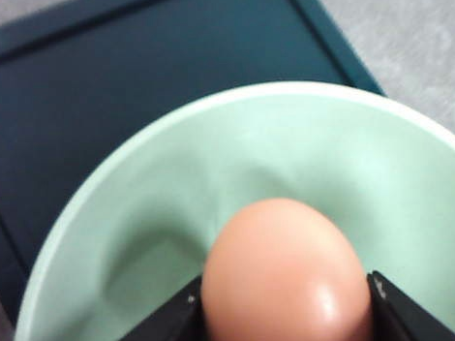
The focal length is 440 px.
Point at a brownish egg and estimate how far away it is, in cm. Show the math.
Location: (286, 297)
Endpoints: (203, 306), (369, 306)
Span in pixels = 369 - 203 = 166 px
Physical span ≈ 4.0 cm
Depth = focal length · physical span / span in pixels = 440 · 4.0 / 166 = 10.6 cm
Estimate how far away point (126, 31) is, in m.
0.18
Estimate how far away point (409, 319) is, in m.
0.10
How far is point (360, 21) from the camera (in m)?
0.21
